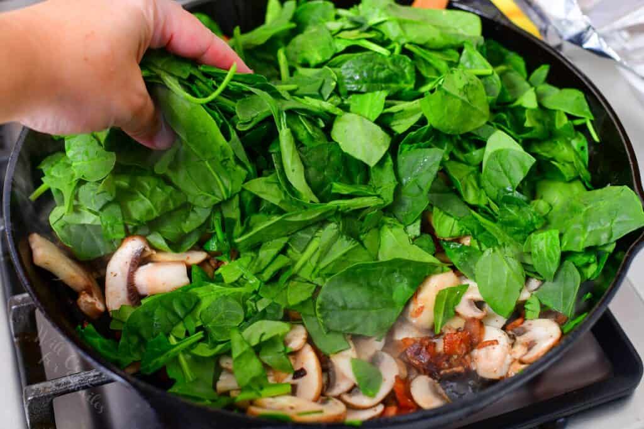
(1) How far does the camera sit from the white mushroom slice at (300, 409)?
Solution: Around 402 millimetres
(2) Can you tell how far the surface at (155, 182) is from the camera?
Solution: Around 461 millimetres
(3) Straight-line distance, the white mushroom slice at (300, 409) to the spinach leaf at (370, 295)?
Solution: Around 67 millimetres
(4) Quick sanity check: the spinach leaf at (370, 295) more than 700 millimetres out from the camera?
Solution: No
(5) Please tell me the depth of the surface at (426, 265) as seen from the camera.
Solution: Around 448 millimetres
